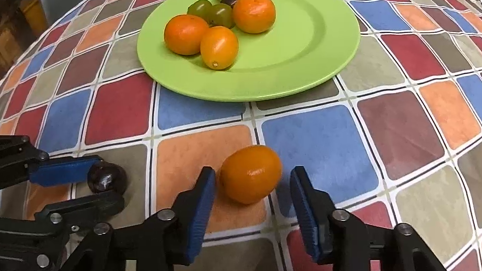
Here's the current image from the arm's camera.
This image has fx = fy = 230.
Q: In this photo, which edge of the orange kumquat at x=250, y=174 faces toward the dark plum at x=106, y=178: right or left?
A: left
Q: To tow the dark plum at x=106, y=178 closer to the centre of the photo, which side of it should the rope be tied to, left or right?
A: right
